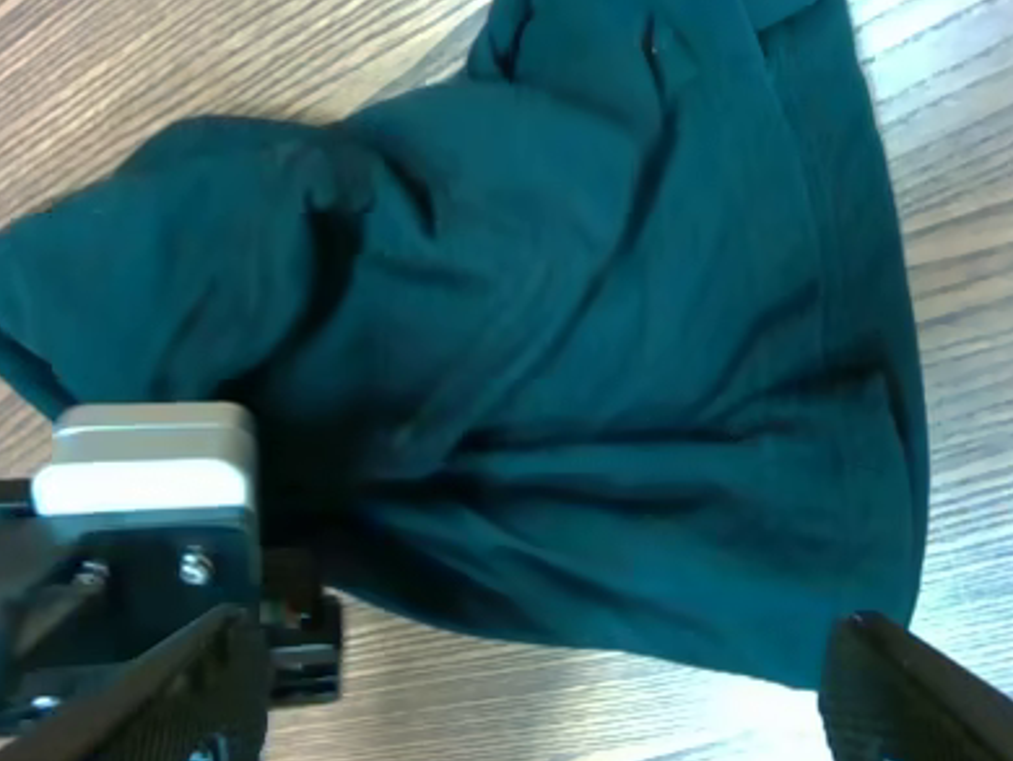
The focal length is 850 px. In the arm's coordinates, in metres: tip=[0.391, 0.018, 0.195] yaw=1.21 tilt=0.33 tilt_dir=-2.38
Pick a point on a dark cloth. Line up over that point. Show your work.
Dark cloth: at (536, 286)
Going straight down, the gripper lands at: (727, 291)
Gap right in the picture: about -0.063 m
Gap up in the picture: about -0.001 m
Picture right, in the arm's axes = (cos(yaw), sin(yaw)) = (cos(1.21), sin(1.21)) = (0.353, 0.936)
Picture up, in the arm's axes = (-sin(yaw), cos(yaw)) = (-0.936, 0.353)
Move = gap right * picture right + gap up * picture up = -0.063 * (0.353, 0.936) + (-0.001) * (-0.936, 0.353) = (-0.021, -0.059) m
Goal = tip + move = (0.391, 0.018) + (-0.021, -0.059) = (0.370, -0.041) m
Distance to move = sqrt((-0.021)^2 + (-0.059)^2) = 0.063 m
Lined up before moving (within 0.02 m)? 0.063 >= 0.02, so no
